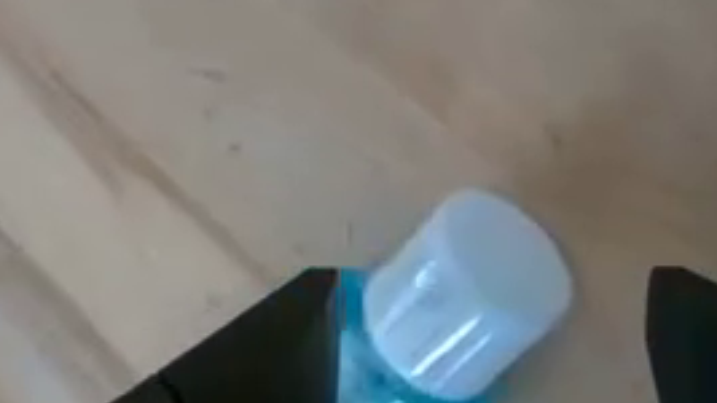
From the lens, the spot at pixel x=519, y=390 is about 13.6 cm away.
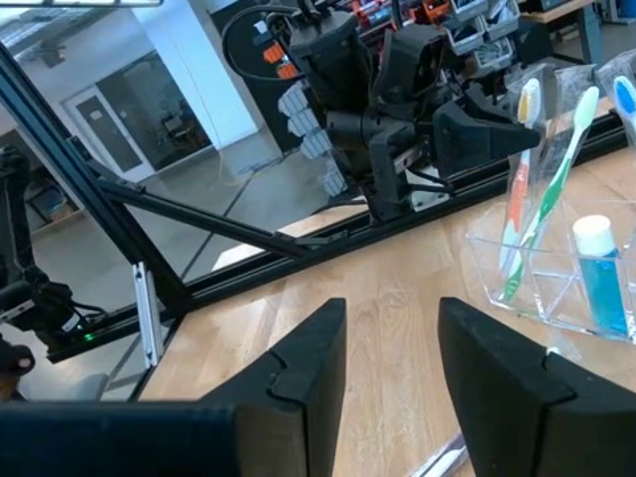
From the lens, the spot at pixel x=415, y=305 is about 44.1 cm away.
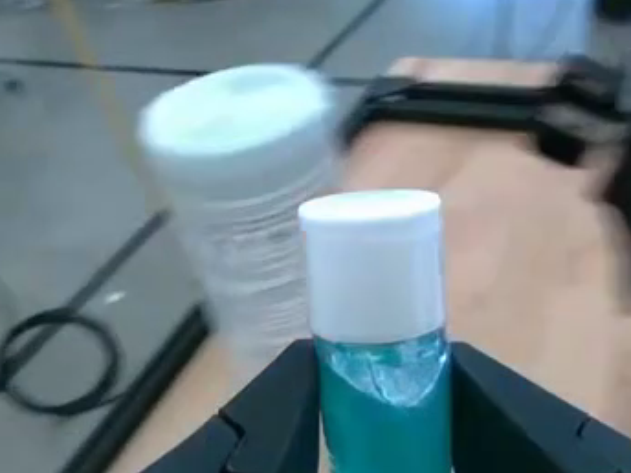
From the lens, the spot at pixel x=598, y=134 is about 27.7 cm away.
